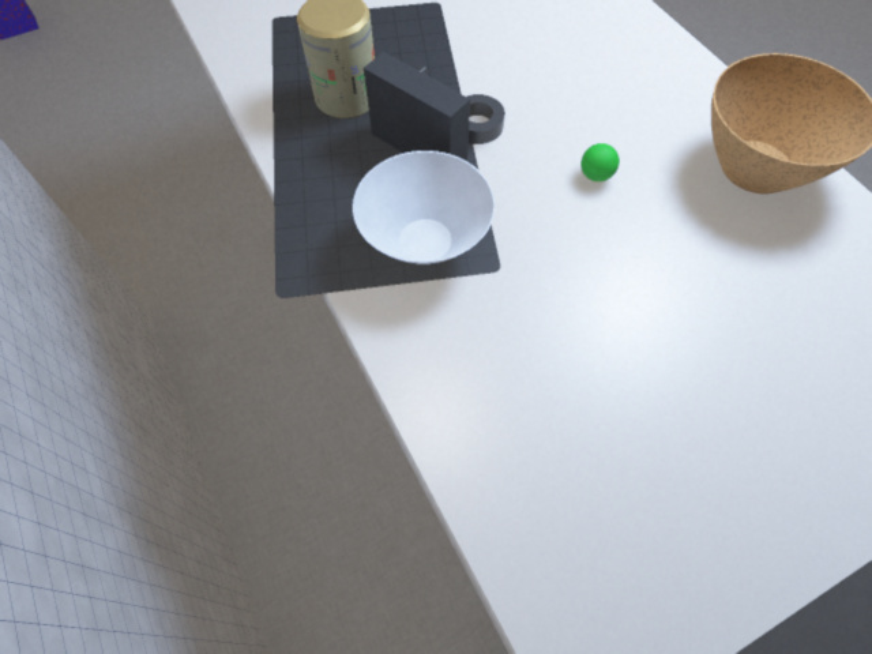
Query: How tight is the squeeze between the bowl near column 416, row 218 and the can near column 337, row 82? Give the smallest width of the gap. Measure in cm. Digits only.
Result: 12.7
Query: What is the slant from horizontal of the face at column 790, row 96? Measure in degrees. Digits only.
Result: 65
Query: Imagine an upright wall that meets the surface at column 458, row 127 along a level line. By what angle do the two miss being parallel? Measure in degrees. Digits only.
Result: 0
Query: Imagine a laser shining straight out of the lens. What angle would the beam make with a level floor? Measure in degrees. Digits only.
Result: 61
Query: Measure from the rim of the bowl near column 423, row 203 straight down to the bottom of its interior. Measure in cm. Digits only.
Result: 5.5
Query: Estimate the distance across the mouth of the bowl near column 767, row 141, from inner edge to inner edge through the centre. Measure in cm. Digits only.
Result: 14.9
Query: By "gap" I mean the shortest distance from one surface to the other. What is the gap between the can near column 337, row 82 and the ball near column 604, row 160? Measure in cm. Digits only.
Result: 24.5
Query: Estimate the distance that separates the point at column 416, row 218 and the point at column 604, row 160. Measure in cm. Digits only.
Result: 20.0
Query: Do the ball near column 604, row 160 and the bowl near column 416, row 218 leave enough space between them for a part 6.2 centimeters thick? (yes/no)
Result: Yes
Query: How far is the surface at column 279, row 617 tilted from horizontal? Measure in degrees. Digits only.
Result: 0
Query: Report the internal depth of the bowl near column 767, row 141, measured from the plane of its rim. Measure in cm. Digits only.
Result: 8.1
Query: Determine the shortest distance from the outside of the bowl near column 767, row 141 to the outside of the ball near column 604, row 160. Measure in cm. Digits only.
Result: 9.1
